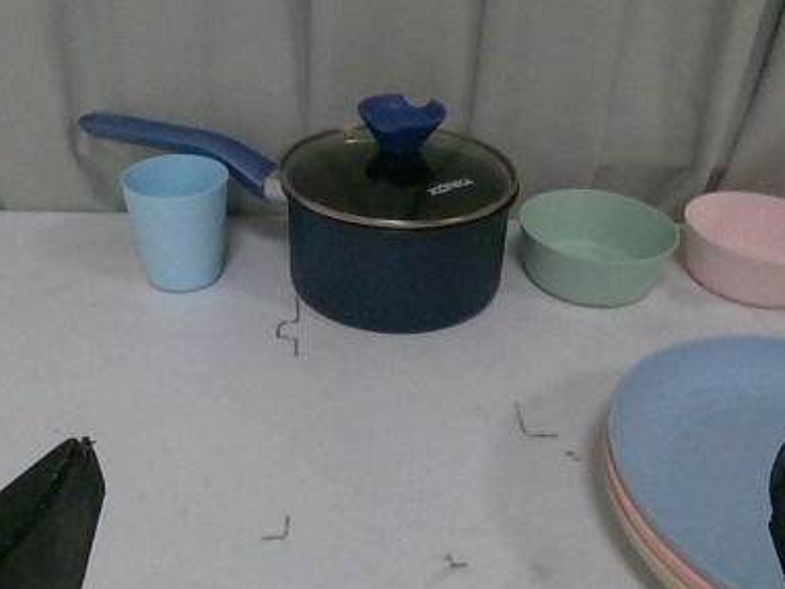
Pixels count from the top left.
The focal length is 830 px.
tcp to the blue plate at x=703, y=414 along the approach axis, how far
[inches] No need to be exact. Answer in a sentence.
Looking down the gripper's axis, the fingertips are behind the blue plate at x=703, y=414 by 12in.

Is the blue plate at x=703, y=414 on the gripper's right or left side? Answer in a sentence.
In this image, the blue plate at x=703, y=414 sits on the gripper's right.

